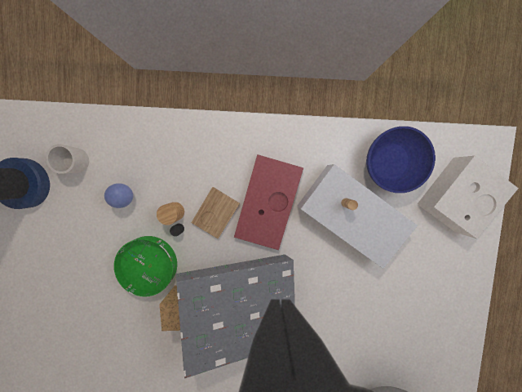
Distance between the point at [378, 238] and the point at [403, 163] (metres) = 0.139
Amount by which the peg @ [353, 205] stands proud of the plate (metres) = 0.031
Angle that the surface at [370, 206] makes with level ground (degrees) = 0
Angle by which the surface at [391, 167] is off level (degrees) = 0
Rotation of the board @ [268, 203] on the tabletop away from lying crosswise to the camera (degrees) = 74
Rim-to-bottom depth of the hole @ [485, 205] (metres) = 0.004
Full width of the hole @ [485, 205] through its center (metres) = 0.035
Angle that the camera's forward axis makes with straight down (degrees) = 5
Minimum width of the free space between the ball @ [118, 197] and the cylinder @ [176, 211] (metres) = 0.054
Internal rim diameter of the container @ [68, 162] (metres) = 0.041
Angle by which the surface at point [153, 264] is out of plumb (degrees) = 90
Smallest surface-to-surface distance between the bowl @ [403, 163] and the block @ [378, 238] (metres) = 0.015
